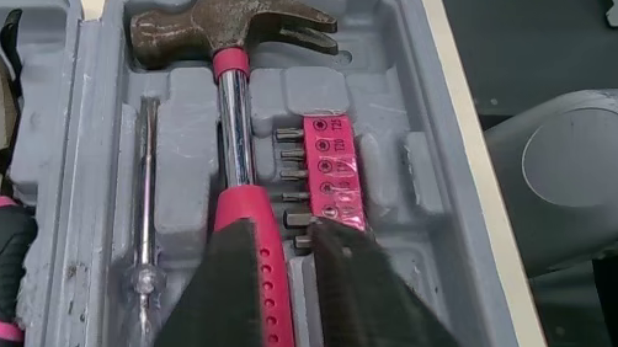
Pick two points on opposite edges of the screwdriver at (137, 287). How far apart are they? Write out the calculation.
Physical span ~ 1.2 cm
Edges: (122, 286), (163, 290)
Span in the image = sqrt((163 - 122)**2 + (290 - 286)**2) = 41 px
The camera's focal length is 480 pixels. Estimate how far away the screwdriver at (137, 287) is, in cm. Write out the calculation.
Depth = focal length * physical span / span in the image = 480 * 1.2 / 41 = 14.0 cm
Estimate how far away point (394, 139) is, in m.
0.168
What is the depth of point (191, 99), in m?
0.166
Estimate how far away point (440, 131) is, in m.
0.161
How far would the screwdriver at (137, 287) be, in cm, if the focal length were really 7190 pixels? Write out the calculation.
Depth = focal length * physical span / span in the image = 7190 * 1.2 / 41 = 210.4 cm
